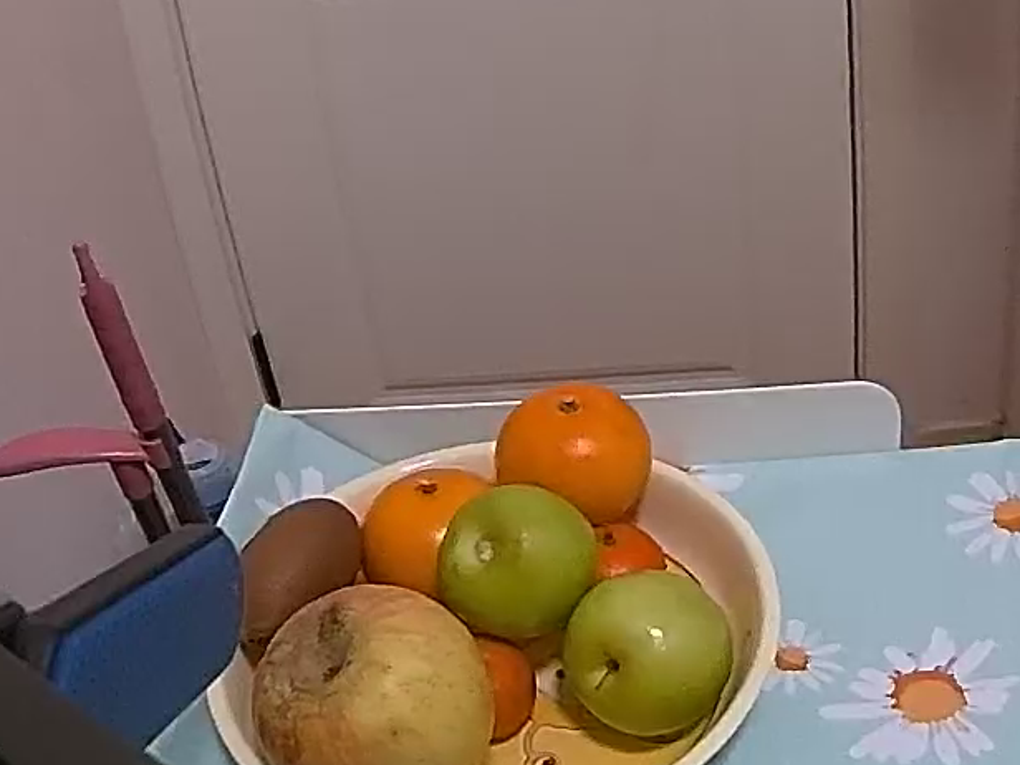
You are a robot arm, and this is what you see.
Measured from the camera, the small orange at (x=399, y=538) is 17.0 inches away.
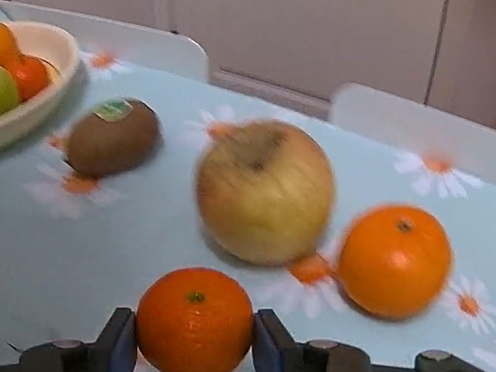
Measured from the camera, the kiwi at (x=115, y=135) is 12.4 inches away.
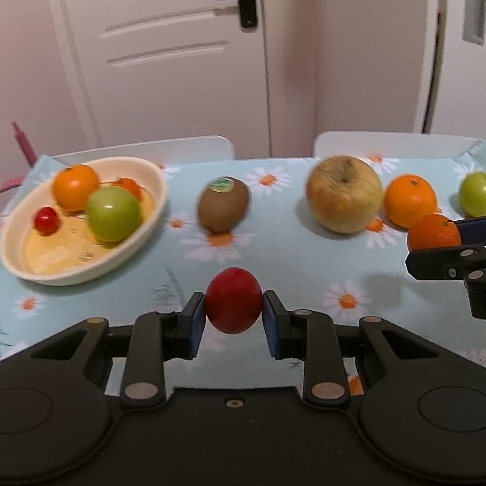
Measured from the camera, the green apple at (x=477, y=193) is 10.5 inches away.
